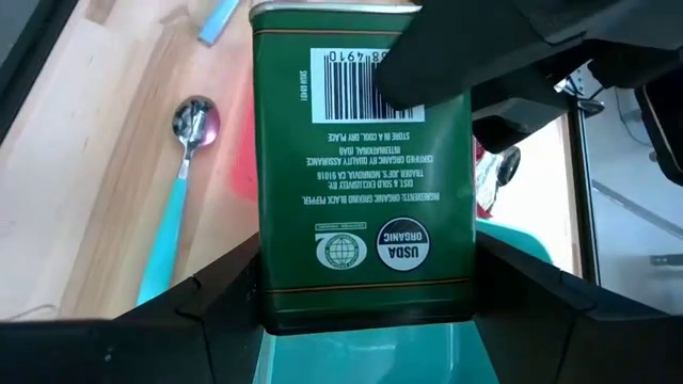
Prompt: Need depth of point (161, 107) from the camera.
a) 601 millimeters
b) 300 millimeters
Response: b

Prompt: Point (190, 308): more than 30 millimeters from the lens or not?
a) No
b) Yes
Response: b

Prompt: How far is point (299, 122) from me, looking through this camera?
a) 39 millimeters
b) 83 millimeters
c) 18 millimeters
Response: b

